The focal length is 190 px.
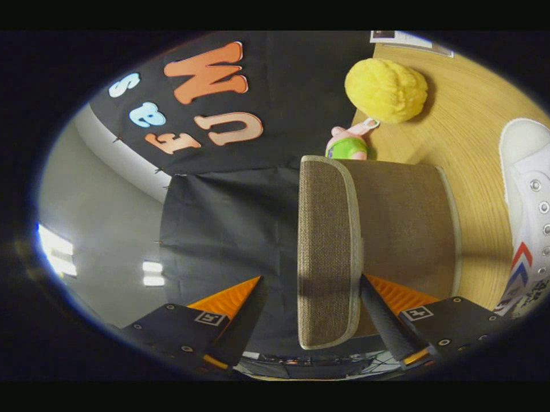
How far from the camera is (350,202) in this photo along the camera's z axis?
141mm

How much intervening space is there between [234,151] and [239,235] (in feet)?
1.827

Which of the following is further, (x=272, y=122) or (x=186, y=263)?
(x=186, y=263)

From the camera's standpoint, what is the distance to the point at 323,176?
15.1cm

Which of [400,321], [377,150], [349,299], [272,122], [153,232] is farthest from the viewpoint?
[153,232]

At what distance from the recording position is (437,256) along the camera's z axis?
0.402 feet

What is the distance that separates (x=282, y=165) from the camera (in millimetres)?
1125

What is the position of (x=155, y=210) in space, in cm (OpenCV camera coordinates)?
(-132.9, 3.5, 176.4)

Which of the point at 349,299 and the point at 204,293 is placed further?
the point at 204,293

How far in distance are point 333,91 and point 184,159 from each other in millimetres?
967

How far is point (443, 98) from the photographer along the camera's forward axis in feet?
0.399

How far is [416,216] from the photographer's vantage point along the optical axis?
14.0cm

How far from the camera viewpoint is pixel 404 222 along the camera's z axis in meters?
0.140

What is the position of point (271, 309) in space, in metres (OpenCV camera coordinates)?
(-0.050, 0.663, 0.906)

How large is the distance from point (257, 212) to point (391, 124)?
924 millimetres

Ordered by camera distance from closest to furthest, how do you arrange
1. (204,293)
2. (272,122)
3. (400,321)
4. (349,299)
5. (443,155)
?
(400,321)
(349,299)
(443,155)
(272,122)
(204,293)

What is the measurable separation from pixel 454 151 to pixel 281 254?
3.240 ft

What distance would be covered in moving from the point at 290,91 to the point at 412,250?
29.03 inches

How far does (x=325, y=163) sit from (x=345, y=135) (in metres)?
0.320

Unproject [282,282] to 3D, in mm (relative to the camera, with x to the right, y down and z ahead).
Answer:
(27, 487, 960)

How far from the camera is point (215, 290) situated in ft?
3.272

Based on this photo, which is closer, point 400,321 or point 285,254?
point 400,321

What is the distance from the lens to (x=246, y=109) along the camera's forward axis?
2.344 ft
